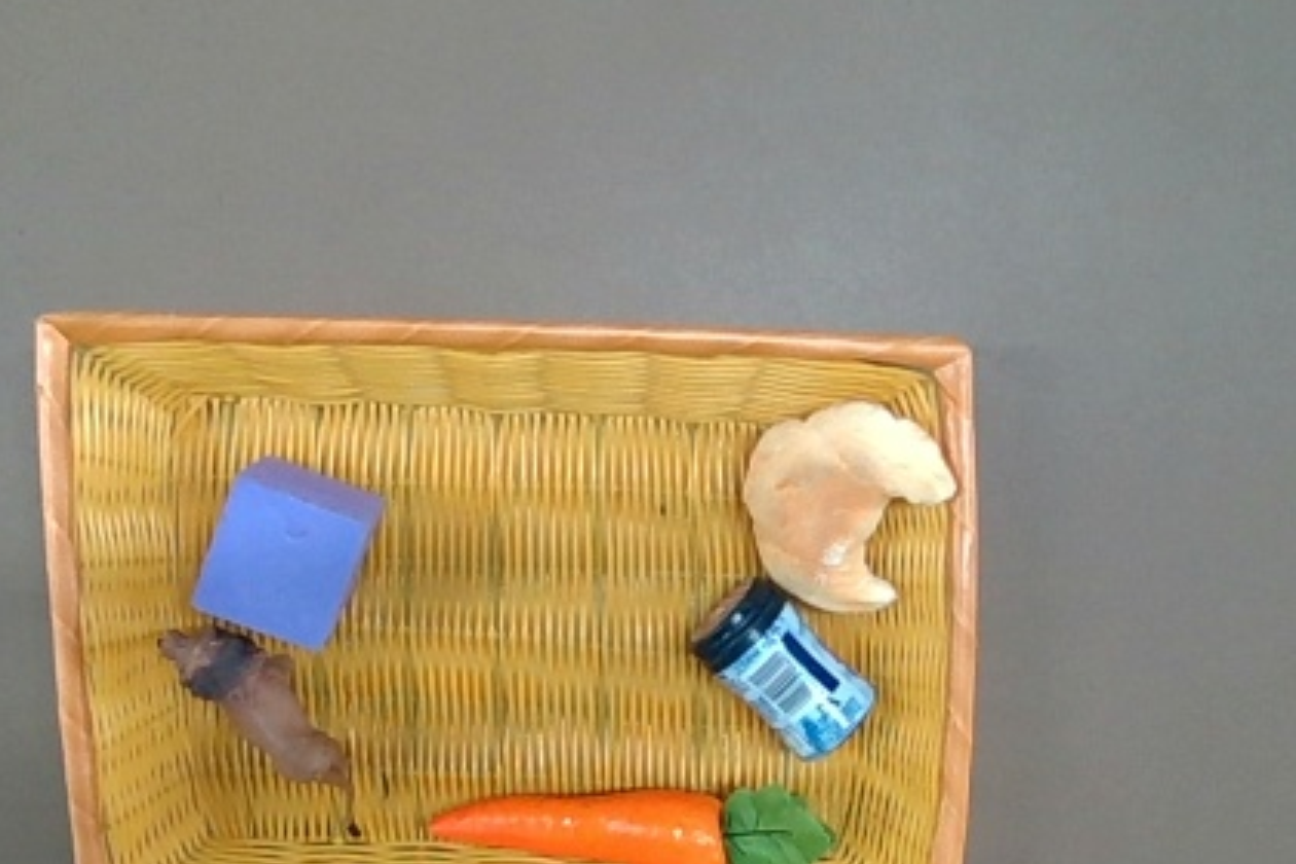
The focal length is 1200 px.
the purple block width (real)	6.2 cm
